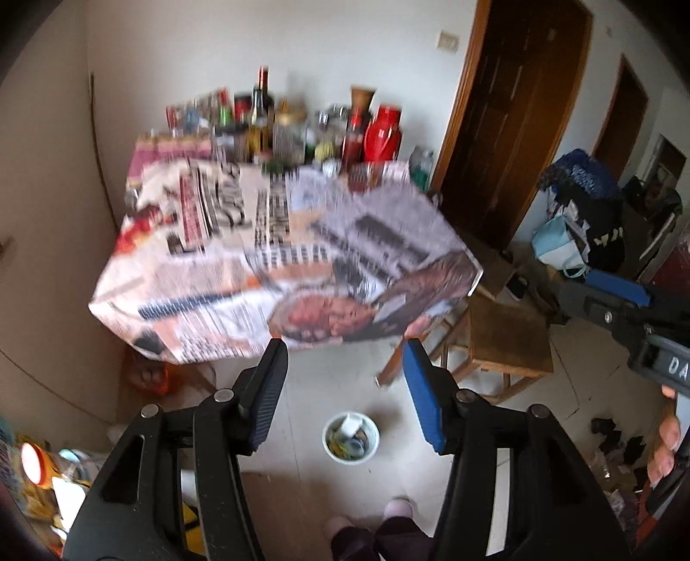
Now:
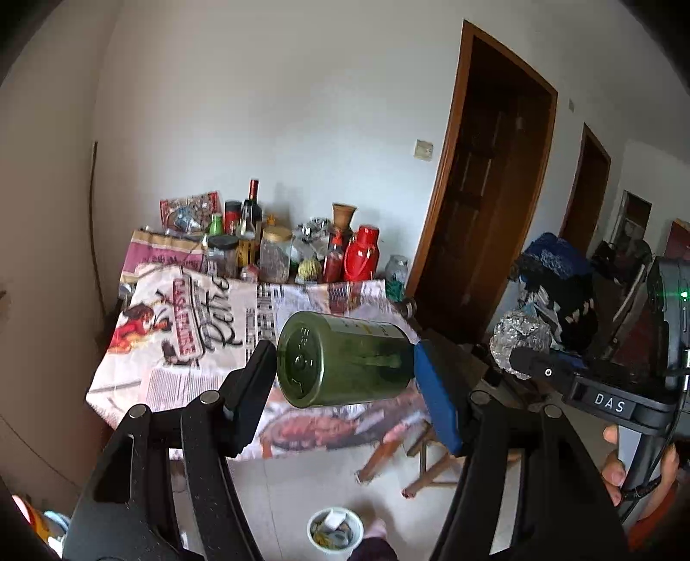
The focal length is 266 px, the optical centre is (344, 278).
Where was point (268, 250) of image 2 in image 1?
[282, 134]
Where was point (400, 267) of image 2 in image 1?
[425, 158]
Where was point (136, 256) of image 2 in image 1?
[142, 160]
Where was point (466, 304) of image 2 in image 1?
[493, 209]
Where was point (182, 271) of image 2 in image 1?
[189, 163]
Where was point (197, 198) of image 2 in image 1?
[205, 99]
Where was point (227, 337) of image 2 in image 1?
[236, 220]
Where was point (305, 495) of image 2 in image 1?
[323, 398]
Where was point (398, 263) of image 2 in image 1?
[423, 154]
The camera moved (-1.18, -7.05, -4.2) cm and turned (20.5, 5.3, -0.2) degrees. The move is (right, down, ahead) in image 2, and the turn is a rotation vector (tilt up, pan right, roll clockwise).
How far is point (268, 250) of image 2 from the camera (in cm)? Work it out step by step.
Match in image 1: (282, 134)
Lens distortion: too large to triangulate
Depth ~ 74.4 cm
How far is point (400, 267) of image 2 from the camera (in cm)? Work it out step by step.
Match in image 1: (425, 158)
Lens distortion: too large to triangulate
Depth ~ 120.1 cm
